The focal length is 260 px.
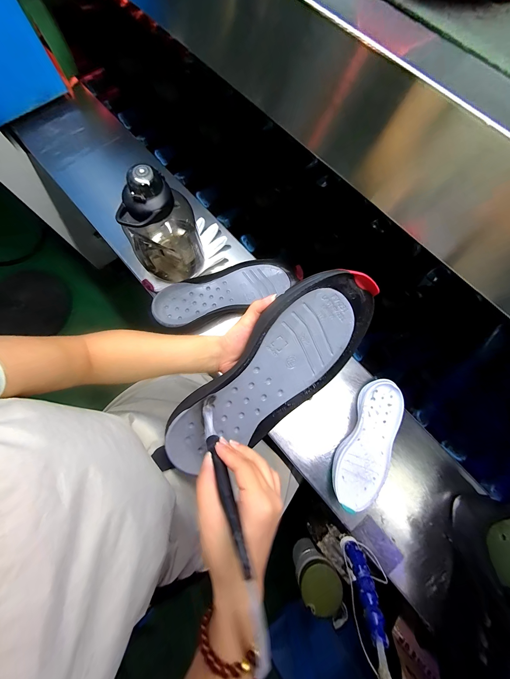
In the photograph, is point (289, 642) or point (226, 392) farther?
point (289, 642)

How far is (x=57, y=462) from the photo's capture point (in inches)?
7.13

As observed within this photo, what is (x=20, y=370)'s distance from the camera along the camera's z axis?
9.07 inches

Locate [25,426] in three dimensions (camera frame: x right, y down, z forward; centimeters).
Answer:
(-16.5, 6.3, 18.4)

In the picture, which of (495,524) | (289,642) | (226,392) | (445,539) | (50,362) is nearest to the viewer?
(50,362)

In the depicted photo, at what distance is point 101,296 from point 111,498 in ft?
4.559

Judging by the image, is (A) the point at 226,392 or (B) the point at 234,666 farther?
(A) the point at 226,392

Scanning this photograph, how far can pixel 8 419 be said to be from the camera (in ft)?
0.592

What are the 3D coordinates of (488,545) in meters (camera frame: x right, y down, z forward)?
(0.345, 0.303, 0.377)

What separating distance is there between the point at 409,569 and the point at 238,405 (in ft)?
1.451

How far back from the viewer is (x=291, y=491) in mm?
520

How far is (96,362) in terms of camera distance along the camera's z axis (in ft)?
1.042

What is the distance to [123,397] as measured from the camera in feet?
1.552

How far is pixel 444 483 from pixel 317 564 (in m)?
0.282

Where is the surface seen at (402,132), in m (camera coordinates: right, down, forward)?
(0.271, -0.382, 0.472)

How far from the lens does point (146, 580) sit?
22.6 centimetres

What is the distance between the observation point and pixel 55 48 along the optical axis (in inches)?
27.52

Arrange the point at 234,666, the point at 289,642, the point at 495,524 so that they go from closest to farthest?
the point at 234,666, the point at 495,524, the point at 289,642

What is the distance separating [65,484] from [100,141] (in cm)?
84.5

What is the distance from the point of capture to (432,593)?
42.0cm

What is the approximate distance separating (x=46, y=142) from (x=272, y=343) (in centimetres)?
85.7

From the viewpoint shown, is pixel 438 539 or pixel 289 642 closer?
pixel 438 539

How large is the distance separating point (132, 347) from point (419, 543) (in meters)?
0.579
